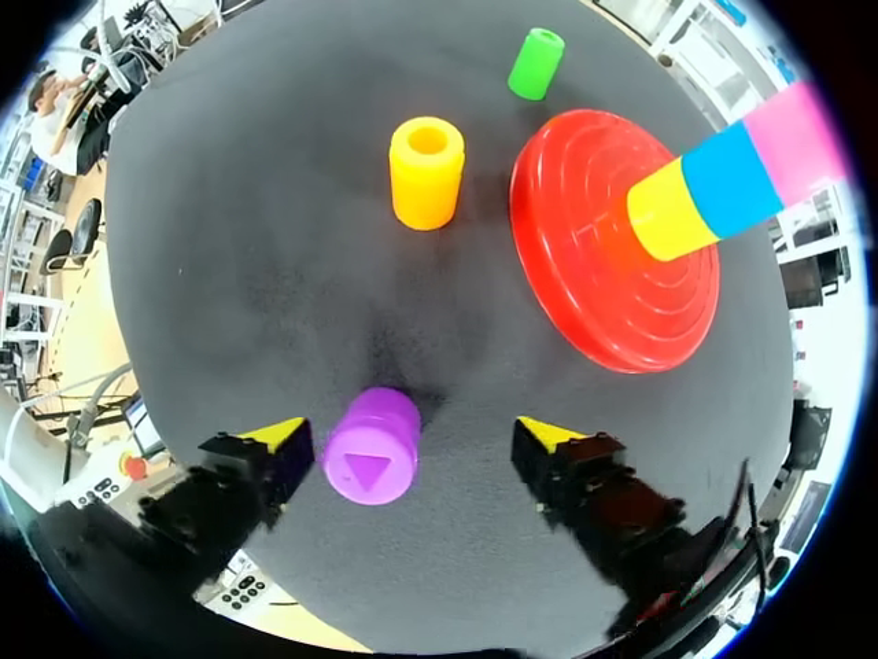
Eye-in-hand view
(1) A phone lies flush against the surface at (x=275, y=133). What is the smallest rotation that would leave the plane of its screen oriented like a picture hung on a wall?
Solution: 90 deg
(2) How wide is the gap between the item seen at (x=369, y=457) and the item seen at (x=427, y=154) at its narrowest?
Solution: 0.074 m
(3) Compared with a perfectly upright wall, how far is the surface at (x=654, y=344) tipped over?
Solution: 89 deg
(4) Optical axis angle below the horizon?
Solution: 86 deg
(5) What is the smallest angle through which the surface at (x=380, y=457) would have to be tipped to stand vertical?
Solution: 86 deg
